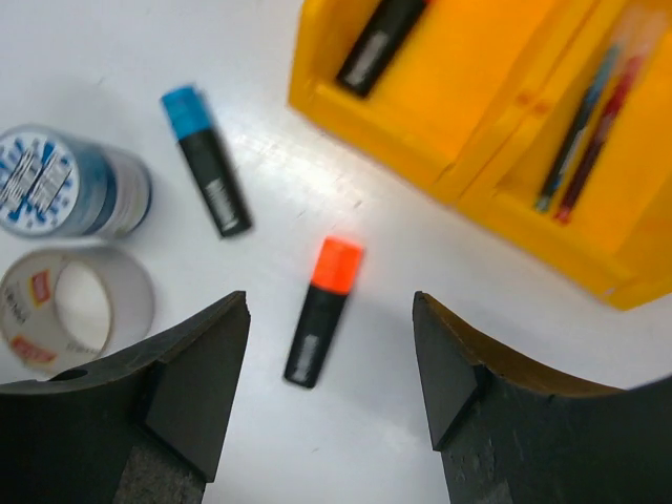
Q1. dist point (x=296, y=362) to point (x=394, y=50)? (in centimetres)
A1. That's roughly 21.5 centimetres.

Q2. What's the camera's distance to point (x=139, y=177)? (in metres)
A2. Roughly 0.280 metres from the viewpoint.

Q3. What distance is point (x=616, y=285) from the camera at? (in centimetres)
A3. Roughly 23.4 centimetres from the viewpoint.

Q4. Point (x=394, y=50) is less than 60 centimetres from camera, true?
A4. Yes.

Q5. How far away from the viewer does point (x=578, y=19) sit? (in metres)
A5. It's about 0.192 metres away.

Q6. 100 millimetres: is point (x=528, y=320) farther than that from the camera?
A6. Yes.

